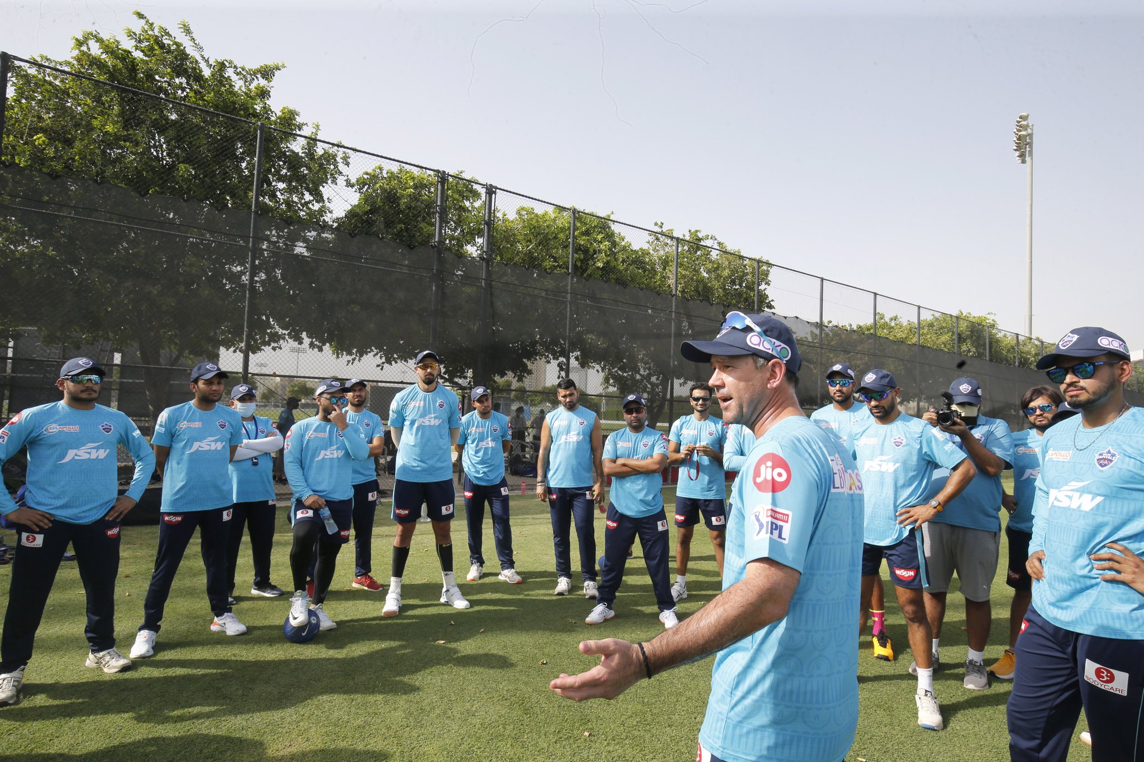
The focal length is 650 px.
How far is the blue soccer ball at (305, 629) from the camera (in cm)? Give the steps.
Edges: (283, 625), (320, 625)
Actual size ~ 28.3 cm
Size in pixels = 320 - 283 = 37 px
Depth = focal length * actual size / size in pixels = 650 * 28.3 / 37 = 497.2 cm
